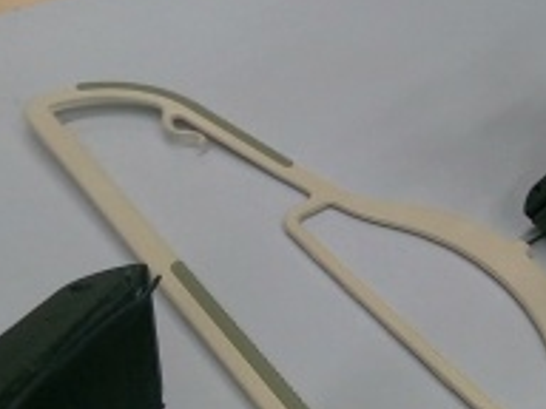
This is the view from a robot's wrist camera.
<question>Say how far the spot at pixel (368, 35) is from the spot at pixel (149, 160). Measure in m. Roughly is fine.</question>
<answer>That's roughly 0.18 m.</answer>
<question>Is the spot at pixel (149, 160) more remote from the camera than the spot at pixel (305, 89)? Return a boolean.</question>
<answer>False</answer>
<question>Distance of the spot at pixel (308, 384) from the lens, in m? Roughly is fine.</question>
<answer>Approximately 0.21 m.</answer>
<question>closer to camera: the spot at pixel (368, 35) or the spot at pixel (32, 146)?</question>
<answer>The spot at pixel (32, 146) is closer.</answer>
<question>How far does the camera sit from the spot at pixel (305, 29), in m? Roughly is fine.</question>
<answer>That's 0.40 m.</answer>
<question>Compute the depth of the spot at pixel (328, 63) in camera coordinates. Measure in m. Roughly is fine.</question>
<answer>The spot at pixel (328, 63) sits about 0.37 m away.</answer>
<question>I want to know how far the spot at pixel (305, 29) is from the spot at pixel (305, 89). Measure in m. Roughly is fine.</question>
<answer>Close to 0.07 m.</answer>
<question>Work out how far the spot at pixel (308, 384) is from the spot at pixel (328, 63). Measure in m. Roughly is fine.</question>
<answer>Around 0.22 m, point to point.</answer>
